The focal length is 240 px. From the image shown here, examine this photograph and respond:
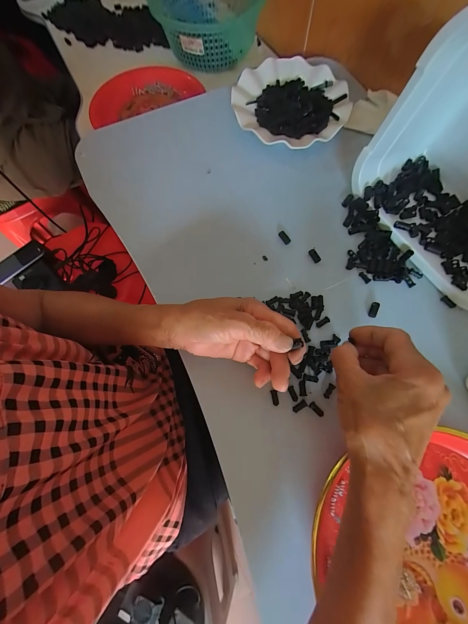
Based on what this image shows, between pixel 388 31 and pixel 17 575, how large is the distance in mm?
741

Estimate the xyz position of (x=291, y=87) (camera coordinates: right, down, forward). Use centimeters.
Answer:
(9.2, -35.8, 38.8)

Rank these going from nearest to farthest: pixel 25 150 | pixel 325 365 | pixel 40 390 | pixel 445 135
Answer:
pixel 40 390 → pixel 325 365 → pixel 445 135 → pixel 25 150

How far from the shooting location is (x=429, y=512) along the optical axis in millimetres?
230

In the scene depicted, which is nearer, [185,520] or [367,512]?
[367,512]

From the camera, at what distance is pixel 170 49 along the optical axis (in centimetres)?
57.2

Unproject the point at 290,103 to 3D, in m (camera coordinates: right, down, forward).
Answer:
(0.086, -0.318, 0.371)

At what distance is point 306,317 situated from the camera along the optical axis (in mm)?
297

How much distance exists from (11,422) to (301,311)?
0.278m

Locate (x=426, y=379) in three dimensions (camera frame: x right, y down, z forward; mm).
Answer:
(135, 48, 171)

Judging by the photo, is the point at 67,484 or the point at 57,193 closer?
the point at 67,484

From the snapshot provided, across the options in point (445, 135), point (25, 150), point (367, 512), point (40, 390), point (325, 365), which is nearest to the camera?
point (367, 512)

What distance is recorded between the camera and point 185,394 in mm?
420

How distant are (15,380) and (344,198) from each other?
1.380 ft

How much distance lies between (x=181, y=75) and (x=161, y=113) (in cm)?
21.8

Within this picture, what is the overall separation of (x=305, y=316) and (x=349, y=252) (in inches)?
4.30

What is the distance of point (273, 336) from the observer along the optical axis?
217 mm

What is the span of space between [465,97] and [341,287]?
249 mm

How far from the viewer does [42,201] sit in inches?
31.67

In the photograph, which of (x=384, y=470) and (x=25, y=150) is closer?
(x=384, y=470)

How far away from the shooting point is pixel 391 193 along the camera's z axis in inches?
12.74

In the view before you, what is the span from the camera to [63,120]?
64.6 cm

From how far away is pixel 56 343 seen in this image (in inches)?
9.61
